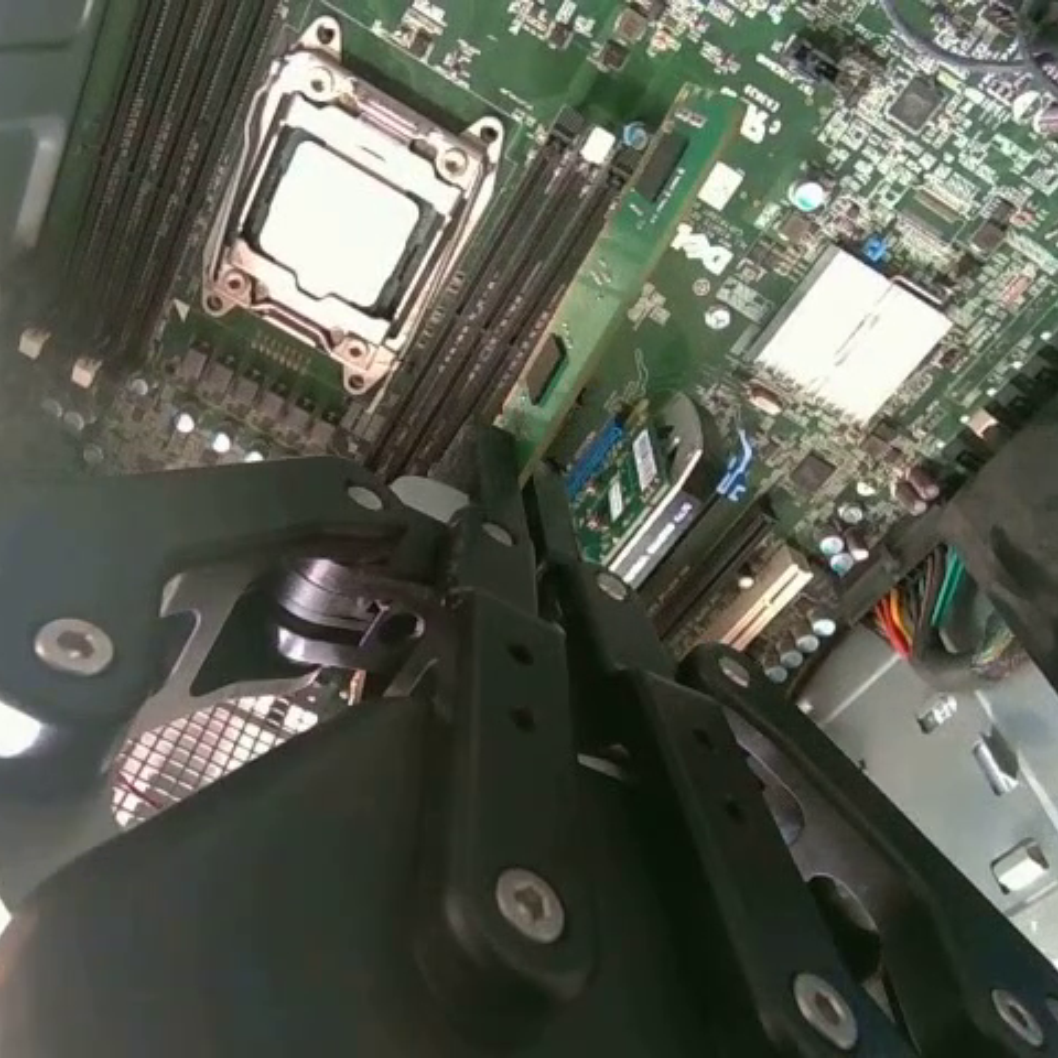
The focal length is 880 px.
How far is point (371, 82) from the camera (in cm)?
26.3
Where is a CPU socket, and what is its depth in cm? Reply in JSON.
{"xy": [353, 203], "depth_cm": 27.5}
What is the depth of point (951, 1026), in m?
0.080
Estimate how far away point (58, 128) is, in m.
0.278
